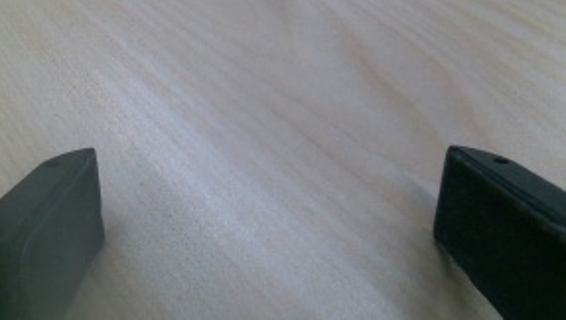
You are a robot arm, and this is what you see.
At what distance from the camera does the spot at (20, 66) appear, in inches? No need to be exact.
5 in
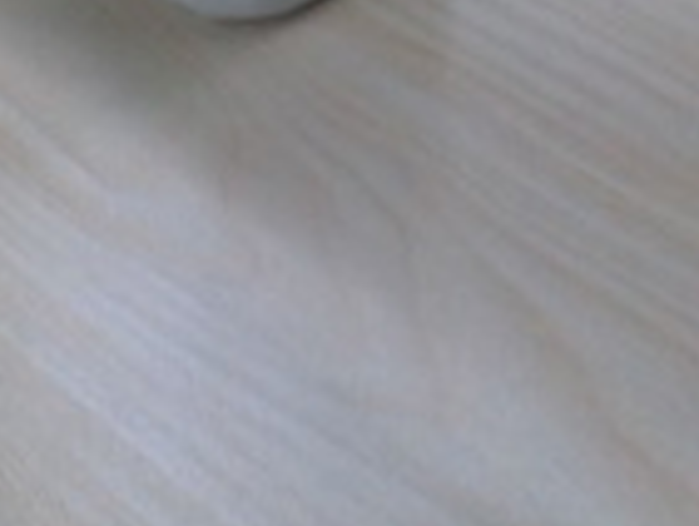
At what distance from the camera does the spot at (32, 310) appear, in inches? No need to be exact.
7 in
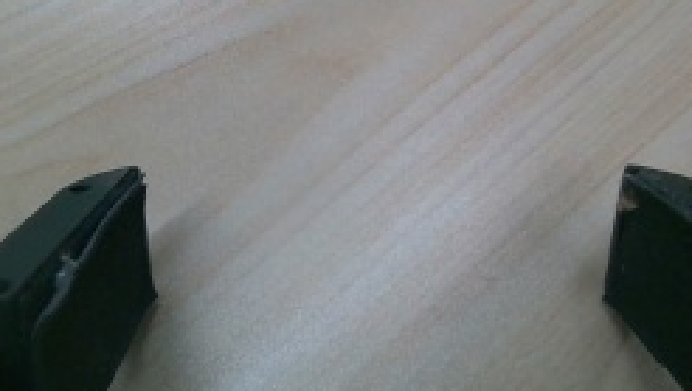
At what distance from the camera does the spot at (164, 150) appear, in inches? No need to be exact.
5 in
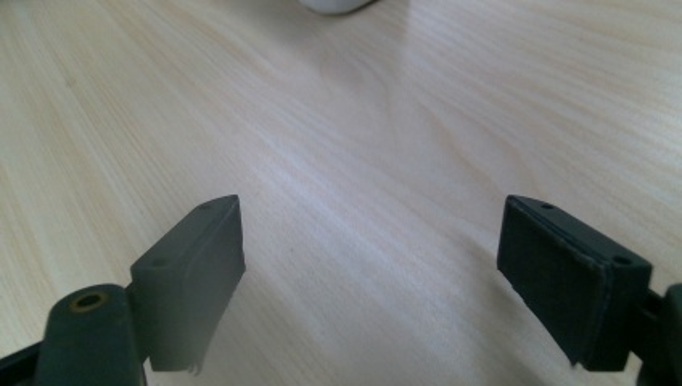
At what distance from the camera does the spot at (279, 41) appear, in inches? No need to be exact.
7 in
